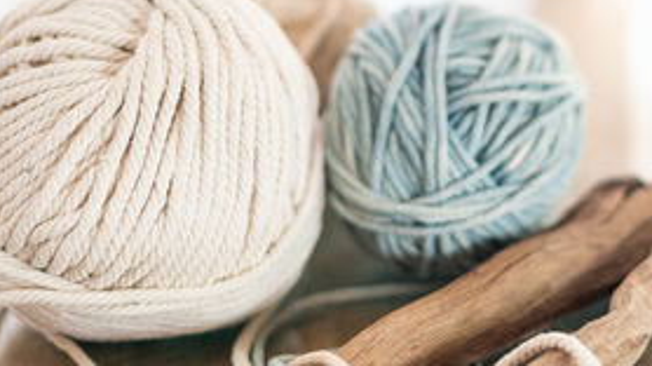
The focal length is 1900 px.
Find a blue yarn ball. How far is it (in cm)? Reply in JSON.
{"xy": [451, 134], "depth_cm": 63.8}
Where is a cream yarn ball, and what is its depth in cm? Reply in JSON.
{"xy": [132, 158], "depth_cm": 57.9}
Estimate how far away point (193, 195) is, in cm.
58.7
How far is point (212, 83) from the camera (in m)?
0.596
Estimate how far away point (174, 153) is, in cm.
58.6
